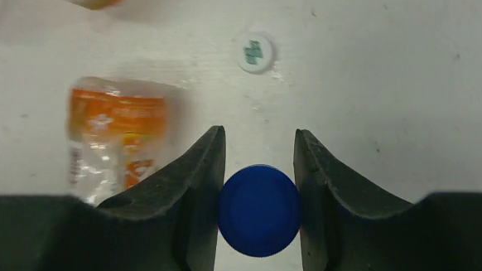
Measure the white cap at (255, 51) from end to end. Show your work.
Real size ~ 3.0 cm
Opposite edges: (255, 33), (255, 73)
Apparent size = 73 - 33 = 40 px
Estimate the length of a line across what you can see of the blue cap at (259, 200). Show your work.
Real size ~ 2.9 cm
Opposite edges: (259, 165), (259, 256)
Apparent size = 256 - 165 = 91 px
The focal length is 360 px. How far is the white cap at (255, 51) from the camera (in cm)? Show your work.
Depth = focal length * real size / apparent size = 360 * 3.0 / 40 = 27.0 cm
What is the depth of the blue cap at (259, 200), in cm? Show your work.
Depth = focal length * real size / apparent size = 360 * 2.9 / 91 = 11.5 cm
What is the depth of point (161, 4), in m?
0.292
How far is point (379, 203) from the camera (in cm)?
7.4
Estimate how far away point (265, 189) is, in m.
0.117
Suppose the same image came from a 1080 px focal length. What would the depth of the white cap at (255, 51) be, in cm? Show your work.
Depth = focal length * real size / apparent size = 1080 * 3.0 / 40 = 81.0 cm
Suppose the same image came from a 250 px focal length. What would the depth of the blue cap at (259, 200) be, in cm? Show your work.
Depth = focal length * real size / apparent size = 250 * 2.9 / 91 = 8.0 cm
